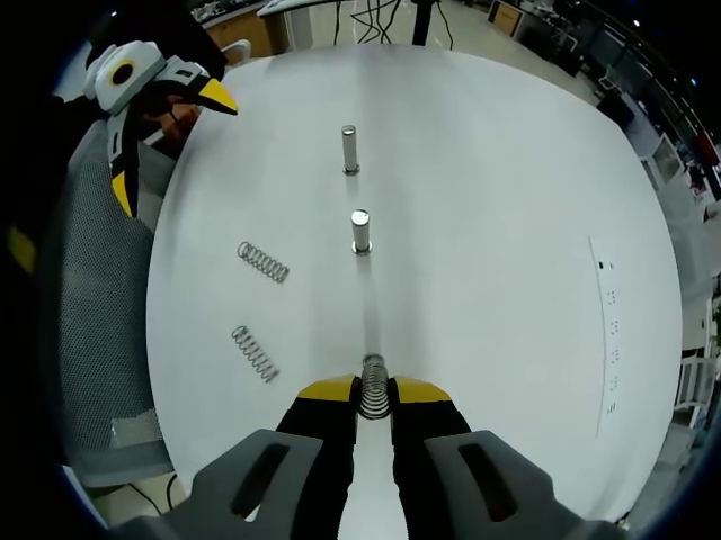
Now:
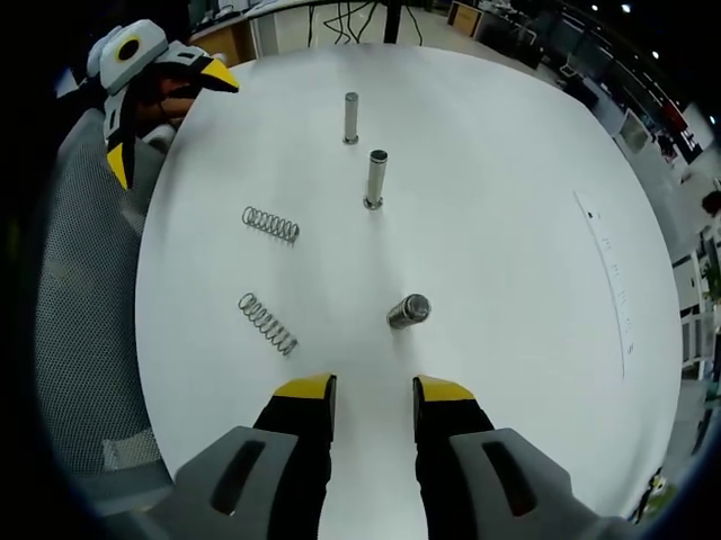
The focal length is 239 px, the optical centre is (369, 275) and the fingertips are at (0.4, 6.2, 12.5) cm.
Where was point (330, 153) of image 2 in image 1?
[330, 183]
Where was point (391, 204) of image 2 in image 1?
[383, 244]
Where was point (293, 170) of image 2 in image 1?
[290, 201]
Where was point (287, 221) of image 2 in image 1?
[278, 262]
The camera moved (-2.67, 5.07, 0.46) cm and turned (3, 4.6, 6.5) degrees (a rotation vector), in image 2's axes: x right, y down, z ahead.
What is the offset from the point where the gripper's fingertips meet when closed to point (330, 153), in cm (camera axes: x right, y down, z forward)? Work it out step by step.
Match in image 1: (330, 183)
Lens distortion: too large to triangulate
Estimated depth ≈ 21.7 cm
Right of the camera ≈ -3.9 cm
Down from the camera ≈ -12.3 cm
From the fingertips = (right, down, depth) − fingertips = (-3.9, -12.3, 21.7) − (0.4, 6.2, 12.5) = (-4.3, -18.5, 9.2) cm
Between the fingers? no
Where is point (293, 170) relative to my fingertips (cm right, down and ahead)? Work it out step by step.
Match in image 1: (290, 201)
Lens distortion: too large to triangulate
Estimated depth ≈ 20.8 cm
Right of the camera ≈ -7.3 cm
Down from the camera ≈ -10.2 cm
From the fingertips = (right, down, depth) − fingertips = (-7.3, -10.2, 20.8) − (0.4, 6.2, 12.5) = (-7.7, -16.4, 8.3) cm
Between the fingers? no
